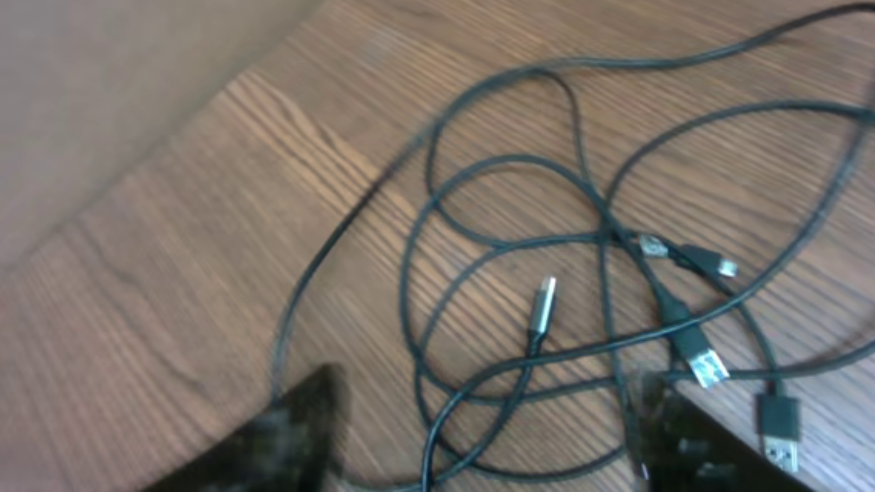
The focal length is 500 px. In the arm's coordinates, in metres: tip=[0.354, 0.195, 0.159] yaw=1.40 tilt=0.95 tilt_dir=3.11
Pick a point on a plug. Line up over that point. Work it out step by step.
Plug: pixel (777, 406)
Going straight down, the gripper lands at: (555, 441)
Gap right in the picture ≈ 0.099 m
Gap up in the picture ≈ 0.012 m
Picture right, in the arm's axes = (cos(yaw), sin(yaw)) = (cos(1.40), sin(1.40)) = (0.170, 0.985)
Picture up, in the arm's axes = (-sin(yaw), cos(yaw)) = (-0.985, 0.170)
Move = gap right × picture right + gap up × picture up = 0.099 × (0.170, 0.985) + 0.012 × (-0.985, 0.170) = (0.005, 0.100) m
New position = tip + move = (0.354, 0.195) + (0.005, 0.100) = (0.359, 0.295) m
Distance to move = √(0.005² + 0.100²) = 0.100 m
Lined up to begin with (within 0.02 m)? 0.100 ≥ 0.02, so no
